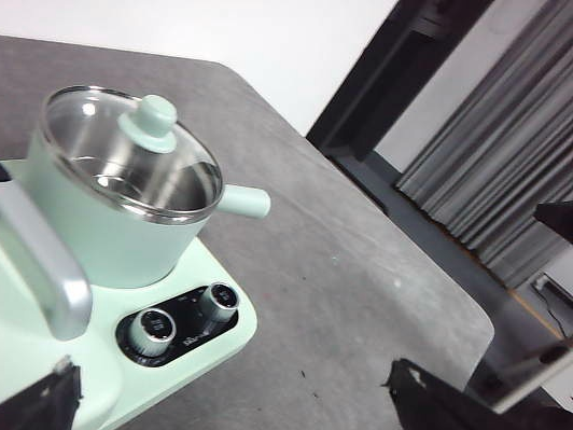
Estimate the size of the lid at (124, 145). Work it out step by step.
Real size ≈ 15.5 cm
Opposite edges: (43, 105), (221, 194)
Size in pixels = √((221 - 43)² + (194 - 105)²) = 199 px
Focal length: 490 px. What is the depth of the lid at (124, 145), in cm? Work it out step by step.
Distance = focal length · real size / size in pixels = 490 · 15.5 / 199 = 38.2 cm
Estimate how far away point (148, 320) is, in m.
0.376
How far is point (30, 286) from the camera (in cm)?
32.1
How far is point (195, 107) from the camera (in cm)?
87.1
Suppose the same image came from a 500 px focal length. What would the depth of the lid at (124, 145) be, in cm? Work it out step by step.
Distance = focal length · real size / size in pixels = 500 · 15.5 / 199 = 38.9 cm
